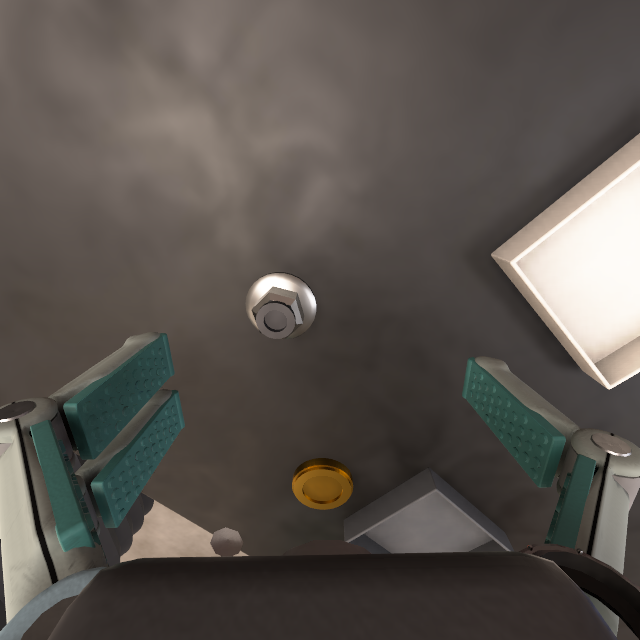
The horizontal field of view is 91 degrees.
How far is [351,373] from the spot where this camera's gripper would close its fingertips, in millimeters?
126

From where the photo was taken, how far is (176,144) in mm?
190

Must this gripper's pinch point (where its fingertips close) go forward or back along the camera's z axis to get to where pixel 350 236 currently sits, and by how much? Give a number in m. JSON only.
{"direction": "forward", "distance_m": 0.079}

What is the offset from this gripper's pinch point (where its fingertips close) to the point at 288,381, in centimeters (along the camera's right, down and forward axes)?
(-2.6, 2.6, 12.6)

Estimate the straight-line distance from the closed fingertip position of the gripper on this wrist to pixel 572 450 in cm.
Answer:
8.3

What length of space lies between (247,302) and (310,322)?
0.158 ft

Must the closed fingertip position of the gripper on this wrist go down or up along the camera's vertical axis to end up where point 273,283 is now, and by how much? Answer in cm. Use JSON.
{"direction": "up", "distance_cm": 5.0}

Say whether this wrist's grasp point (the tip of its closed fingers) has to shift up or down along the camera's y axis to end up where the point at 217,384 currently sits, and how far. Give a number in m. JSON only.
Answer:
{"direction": "down", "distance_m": 0.029}

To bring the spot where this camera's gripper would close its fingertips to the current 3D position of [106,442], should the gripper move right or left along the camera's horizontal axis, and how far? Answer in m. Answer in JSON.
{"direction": "left", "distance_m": 0.061}

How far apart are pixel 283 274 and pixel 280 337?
1.74 inches

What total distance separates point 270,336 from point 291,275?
0.148 ft

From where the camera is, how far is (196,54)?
0.172 metres

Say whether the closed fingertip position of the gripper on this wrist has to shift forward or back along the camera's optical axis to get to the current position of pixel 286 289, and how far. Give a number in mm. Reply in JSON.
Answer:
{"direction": "forward", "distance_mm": 88}

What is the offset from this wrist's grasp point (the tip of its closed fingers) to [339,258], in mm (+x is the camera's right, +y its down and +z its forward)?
(13, -67, 85)

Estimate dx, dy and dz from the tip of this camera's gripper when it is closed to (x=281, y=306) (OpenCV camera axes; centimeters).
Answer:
(-2.5, -3.3, 7.0)

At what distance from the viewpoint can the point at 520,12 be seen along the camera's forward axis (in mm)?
162

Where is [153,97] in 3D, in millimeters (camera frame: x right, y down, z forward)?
(-97, -129, 181)

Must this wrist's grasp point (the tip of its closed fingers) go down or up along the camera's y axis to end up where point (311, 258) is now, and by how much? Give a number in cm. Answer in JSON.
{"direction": "up", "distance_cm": 6.7}

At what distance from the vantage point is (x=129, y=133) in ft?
0.618

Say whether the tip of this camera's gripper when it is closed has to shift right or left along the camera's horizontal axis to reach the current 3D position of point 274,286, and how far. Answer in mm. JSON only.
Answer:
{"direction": "left", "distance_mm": 32}
